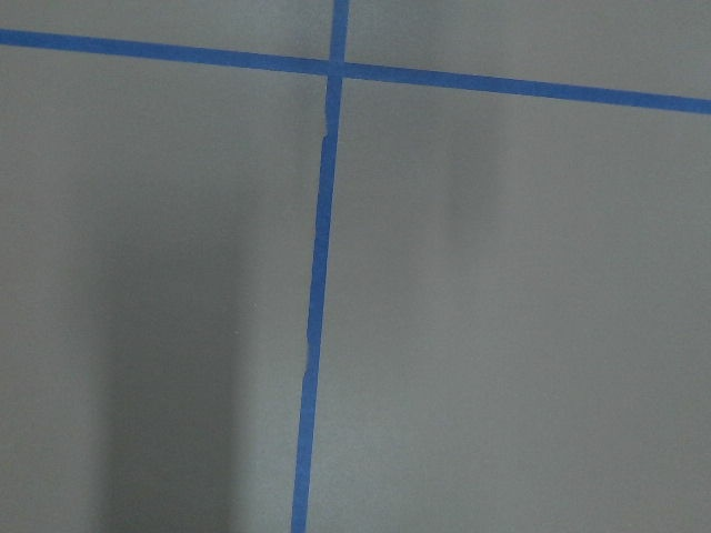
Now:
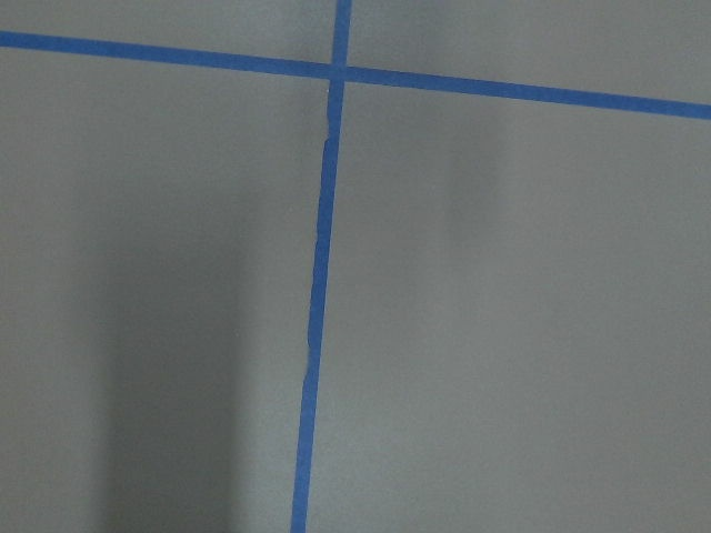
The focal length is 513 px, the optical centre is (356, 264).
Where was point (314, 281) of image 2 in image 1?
[313, 278]
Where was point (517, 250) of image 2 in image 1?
[516, 246]
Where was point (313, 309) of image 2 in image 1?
[313, 306]
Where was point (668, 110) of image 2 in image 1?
[668, 105]
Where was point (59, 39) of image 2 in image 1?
[56, 37]
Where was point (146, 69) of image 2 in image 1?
[143, 66]
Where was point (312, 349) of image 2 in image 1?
[312, 346]
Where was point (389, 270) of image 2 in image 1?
[388, 267]
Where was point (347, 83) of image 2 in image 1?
[345, 80]
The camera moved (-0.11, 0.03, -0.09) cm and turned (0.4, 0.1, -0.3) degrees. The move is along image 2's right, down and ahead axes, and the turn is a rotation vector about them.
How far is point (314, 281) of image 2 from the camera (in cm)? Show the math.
In image 1: (313, 278)
Lens distortion: small
Corrected for the turn = (313, 278) rotated by (-0.4, -0.1, 0.3) degrees = (312, 281)
Disparity in x = 312 - 314 = -2 px, too small to triangulate
Estimated depth: about 34.3 cm
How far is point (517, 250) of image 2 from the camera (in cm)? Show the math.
In image 1: (516, 246)
Lens distortion: small
Corrected for the turn = (516, 246) rotated by (-0.4, -0.1, 0.3) degrees = (515, 250)
Disparity in x = 515 - 517 = -2 px, too small to triangulate
Estimated depth: about 35.1 cm
